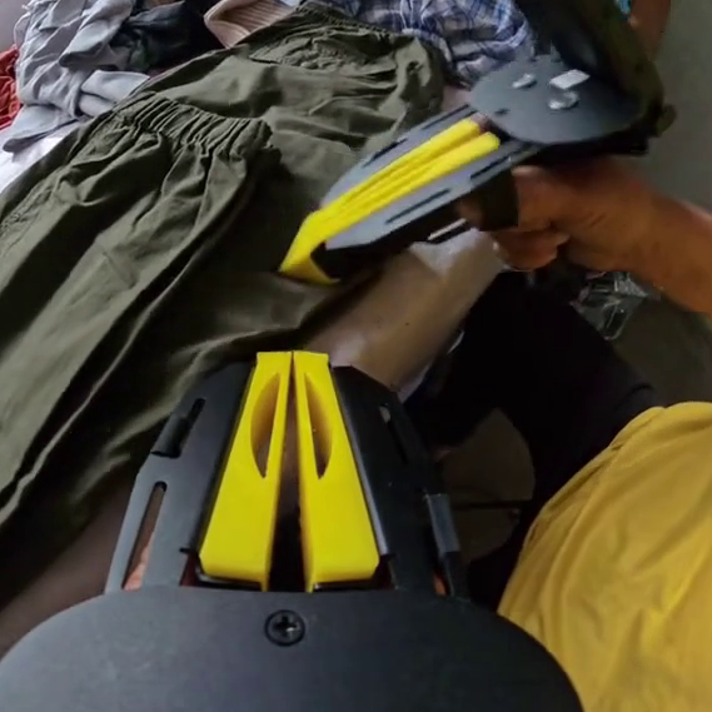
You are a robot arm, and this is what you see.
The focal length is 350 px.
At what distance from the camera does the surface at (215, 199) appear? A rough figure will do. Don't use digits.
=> Eight inches
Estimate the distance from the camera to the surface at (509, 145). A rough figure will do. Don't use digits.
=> Five inches
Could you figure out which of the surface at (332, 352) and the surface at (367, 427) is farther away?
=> The surface at (332, 352)
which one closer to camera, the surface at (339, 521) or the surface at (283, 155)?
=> The surface at (339, 521)
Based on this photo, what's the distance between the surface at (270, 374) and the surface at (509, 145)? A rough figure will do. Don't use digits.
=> Five inches
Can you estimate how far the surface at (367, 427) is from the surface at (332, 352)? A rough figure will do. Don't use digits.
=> Four inches
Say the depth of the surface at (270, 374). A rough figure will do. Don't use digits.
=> Four inches
